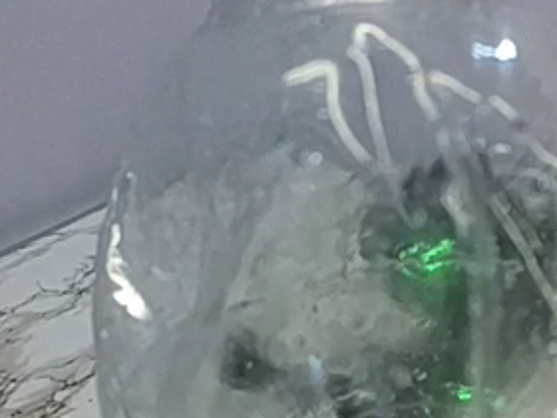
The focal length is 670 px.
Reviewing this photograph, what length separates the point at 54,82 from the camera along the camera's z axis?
0.660 metres

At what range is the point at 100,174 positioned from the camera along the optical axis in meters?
0.750

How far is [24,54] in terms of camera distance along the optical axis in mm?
620

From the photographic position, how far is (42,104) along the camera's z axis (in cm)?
65.6

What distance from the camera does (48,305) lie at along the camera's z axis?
58.1 cm

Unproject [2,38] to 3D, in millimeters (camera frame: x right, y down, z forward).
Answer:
(-264, -162, 594)

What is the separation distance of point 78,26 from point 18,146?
5.22 inches

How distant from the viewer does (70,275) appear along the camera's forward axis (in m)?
0.624

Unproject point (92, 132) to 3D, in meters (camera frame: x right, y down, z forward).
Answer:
(-0.206, -0.085, 0.723)

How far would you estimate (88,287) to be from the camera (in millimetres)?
607

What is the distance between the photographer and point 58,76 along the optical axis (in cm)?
66.1

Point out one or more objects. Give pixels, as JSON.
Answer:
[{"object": "tall clear bottle", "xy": [376, 383]}]
